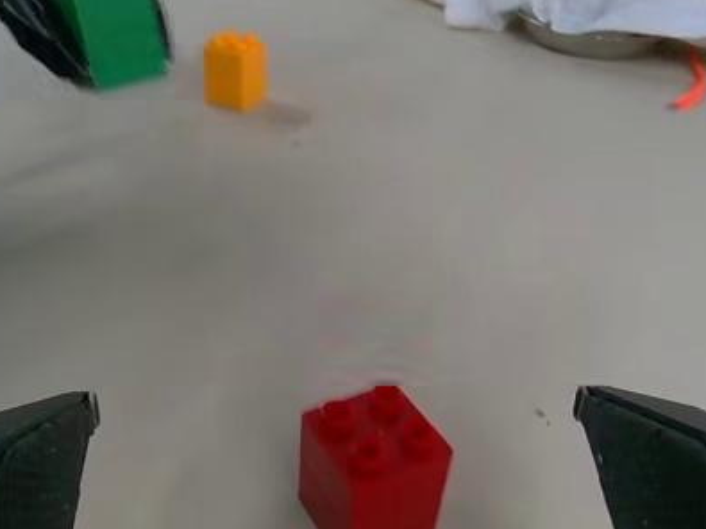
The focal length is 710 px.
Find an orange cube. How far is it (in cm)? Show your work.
Position in the image: (233, 54)
Opposite edges: (235, 34), (235, 109)
Size in the image = 109 - 34 = 75 px
Physical size ≈ 4.5 cm
Distance = focal length × physical size / size in the image = 710 × 4.5 / 75 = 42.6 cm
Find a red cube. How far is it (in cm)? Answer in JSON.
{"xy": [376, 460], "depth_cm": 17.1}
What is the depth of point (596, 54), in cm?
59.0
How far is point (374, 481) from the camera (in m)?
0.171
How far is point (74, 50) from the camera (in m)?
0.257
